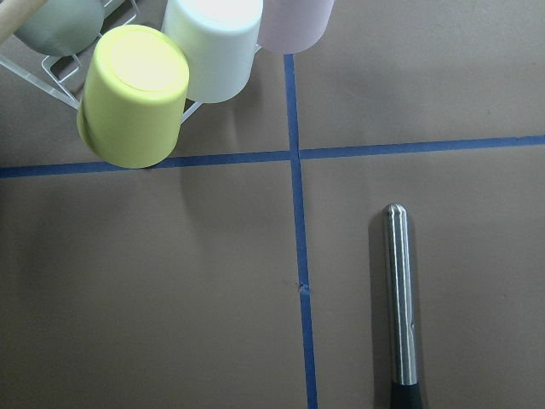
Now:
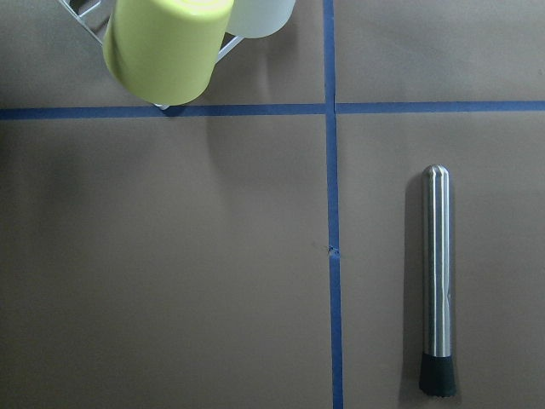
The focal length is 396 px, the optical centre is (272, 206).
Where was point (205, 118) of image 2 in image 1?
[179, 169]
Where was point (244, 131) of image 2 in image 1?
[215, 179]
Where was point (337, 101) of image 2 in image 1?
[301, 148]
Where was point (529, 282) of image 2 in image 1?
[490, 309]
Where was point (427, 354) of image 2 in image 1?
[396, 383]
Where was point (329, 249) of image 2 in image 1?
[300, 285]
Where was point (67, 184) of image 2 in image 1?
[52, 235]
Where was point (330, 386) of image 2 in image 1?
out of view
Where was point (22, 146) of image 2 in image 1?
[9, 202]
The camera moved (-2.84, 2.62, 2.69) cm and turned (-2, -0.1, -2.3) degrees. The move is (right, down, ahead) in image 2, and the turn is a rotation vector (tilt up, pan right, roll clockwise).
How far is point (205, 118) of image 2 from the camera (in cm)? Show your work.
In image 1: (179, 169)
Lens distortion: small
With the camera's turn undone = (179, 169) rotated by (2, 0.1, 2.3) degrees = (181, 151)
Disparity in y = 151 - 118 = 33 px
Pixels from centre = 151 - 206 = -55 px
Depth = (focal length * move down - pixels from centre * move ahead) / disparity = (396 * 2.62 - (-55) * 2.69) / 33 = (1037.52 - (-147.95)) / 33 = 1185.47 / 33 = 35.9 cm
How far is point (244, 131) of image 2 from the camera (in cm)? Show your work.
In image 1: (215, 179)
Lens distortion: small
With the camera's turn undone = (215, 179) rotated by (2, 0.1, 2.3) degrees = (217, 163)
Disparity in y = 163 - 131 = 32 px
Pixels from centre = 163 - 206 = -43 px
Depth = (focal length * move down - pixels from centre * move ahead) / disparity = (396 * 2.62 - (-43) * 2.69) / 32 = (1037.52 - (-115.67)) / 32 = 1153.19 / 32 = 36.0 cm
